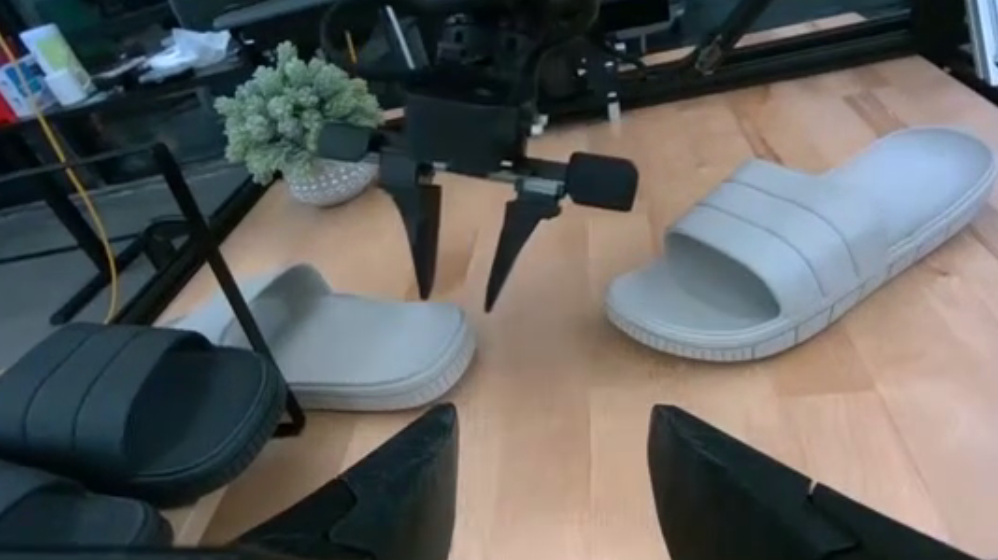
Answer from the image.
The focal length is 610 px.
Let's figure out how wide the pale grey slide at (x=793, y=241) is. approx. 10.2 centimeters
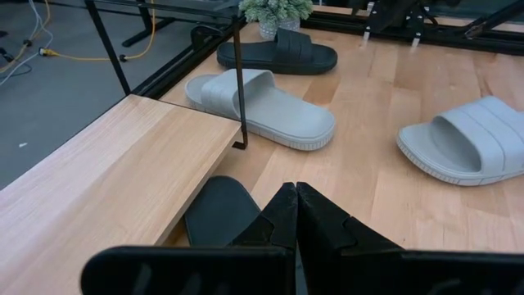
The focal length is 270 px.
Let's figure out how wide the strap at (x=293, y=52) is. approx. 6.8 centimeters
